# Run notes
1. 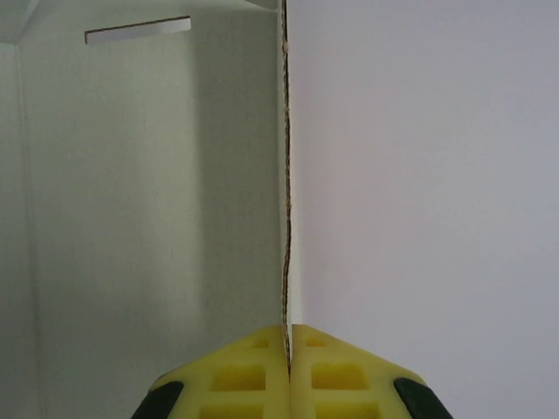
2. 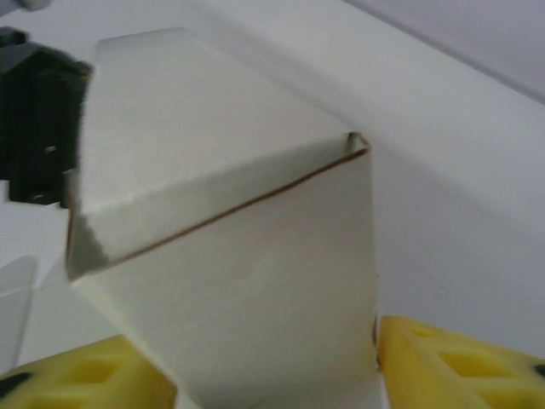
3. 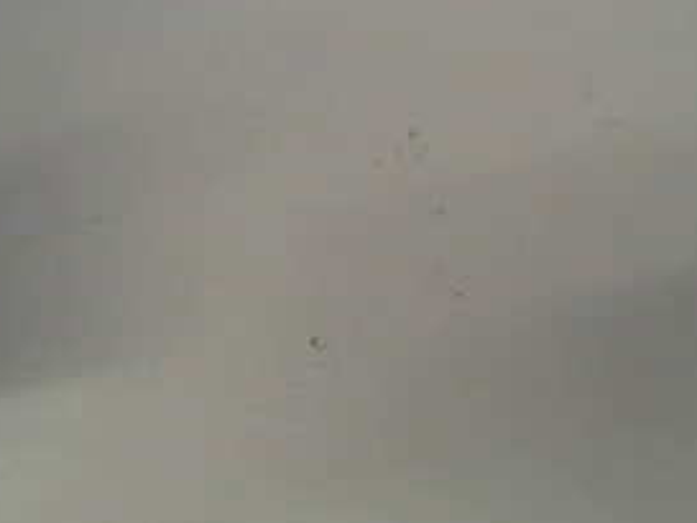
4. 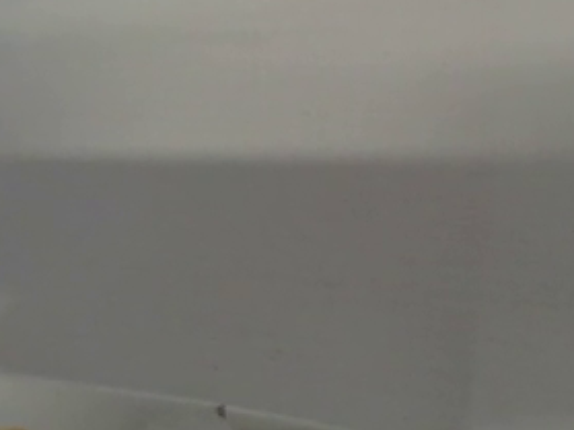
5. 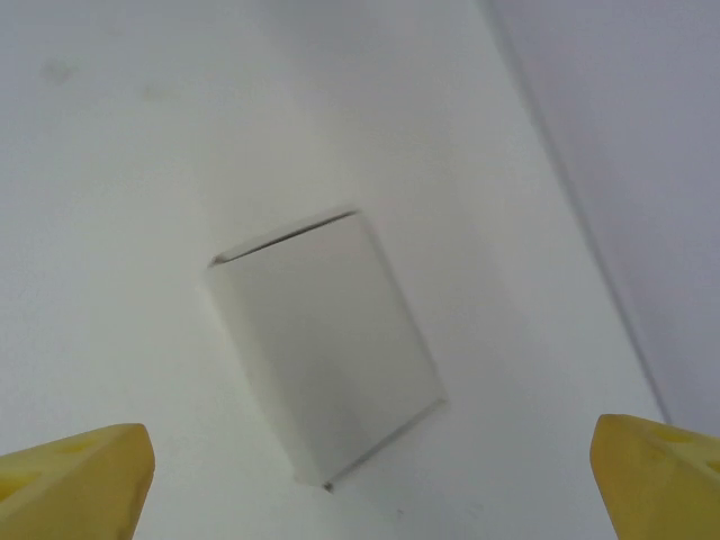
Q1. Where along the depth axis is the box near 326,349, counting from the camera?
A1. 12.2 inches

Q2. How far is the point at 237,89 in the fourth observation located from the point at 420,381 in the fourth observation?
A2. 4.0 inches

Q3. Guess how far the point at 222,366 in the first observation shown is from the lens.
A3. 2.8 inches

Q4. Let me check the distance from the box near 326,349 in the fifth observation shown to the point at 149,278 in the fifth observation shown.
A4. 4.9 inches

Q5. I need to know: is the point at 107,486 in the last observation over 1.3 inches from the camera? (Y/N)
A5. Y

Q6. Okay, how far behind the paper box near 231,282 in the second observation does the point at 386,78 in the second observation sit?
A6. 13.1 inches

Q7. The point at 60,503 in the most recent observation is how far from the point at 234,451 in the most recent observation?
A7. 8.5 inches

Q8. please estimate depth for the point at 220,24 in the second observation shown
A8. 17.3 inches

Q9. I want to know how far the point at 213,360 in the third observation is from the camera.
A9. 11.8 inches

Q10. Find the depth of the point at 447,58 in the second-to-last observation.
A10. 8.3 inches

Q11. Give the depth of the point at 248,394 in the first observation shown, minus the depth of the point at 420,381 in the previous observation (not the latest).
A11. -5.2 inches

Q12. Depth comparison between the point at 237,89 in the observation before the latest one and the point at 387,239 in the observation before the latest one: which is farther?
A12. the point at 237,89 in the observation before the latest one

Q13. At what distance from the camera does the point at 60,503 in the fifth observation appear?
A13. 2.7 inches

